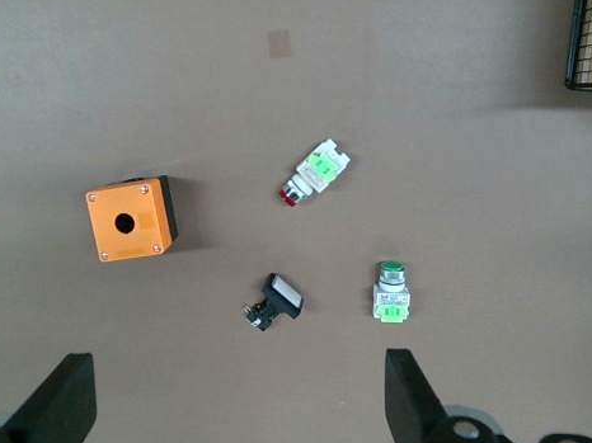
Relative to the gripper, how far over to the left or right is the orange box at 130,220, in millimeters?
145 mm to the left
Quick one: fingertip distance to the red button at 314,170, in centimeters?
37.8 cm
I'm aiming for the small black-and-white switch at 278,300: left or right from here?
right
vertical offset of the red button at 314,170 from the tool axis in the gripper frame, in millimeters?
35 mm up
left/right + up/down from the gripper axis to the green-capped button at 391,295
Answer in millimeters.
141 mm to the right; 105 mm down
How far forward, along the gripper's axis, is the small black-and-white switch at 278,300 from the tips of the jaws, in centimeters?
38.0 cm
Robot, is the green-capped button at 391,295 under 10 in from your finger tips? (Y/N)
N
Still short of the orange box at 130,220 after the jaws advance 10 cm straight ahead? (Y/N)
Y
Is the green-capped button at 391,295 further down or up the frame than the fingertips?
up
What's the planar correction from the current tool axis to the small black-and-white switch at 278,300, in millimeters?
14 mm to the right; 111 mm down
